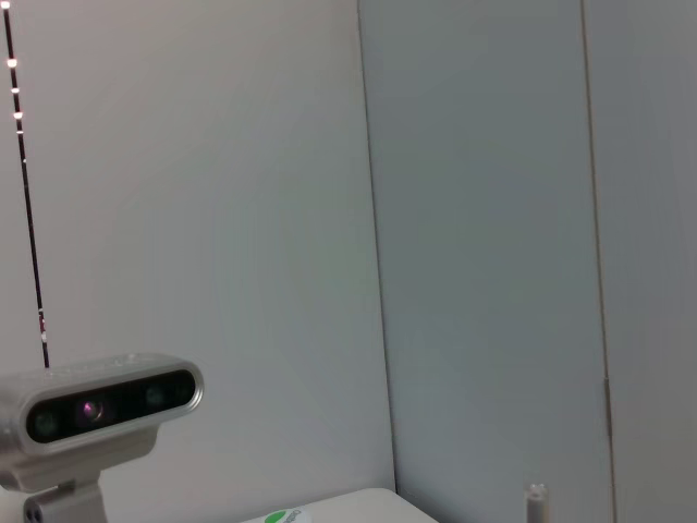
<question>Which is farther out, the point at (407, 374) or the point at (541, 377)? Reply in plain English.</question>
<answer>The point at (407, 374) is farther.</answer>
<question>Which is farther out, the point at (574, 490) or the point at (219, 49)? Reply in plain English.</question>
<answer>The point at (219, 49) is farther.</answer>
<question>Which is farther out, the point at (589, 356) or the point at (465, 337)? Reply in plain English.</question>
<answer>The point at (465, 337) is farther.</answer>
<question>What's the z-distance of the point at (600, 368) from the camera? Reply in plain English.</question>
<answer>It's 51.3 centimetres away.</answer>
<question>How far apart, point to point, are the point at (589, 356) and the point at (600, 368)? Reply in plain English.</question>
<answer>Roughly 1.4 centimetres in a straight line.</answer>
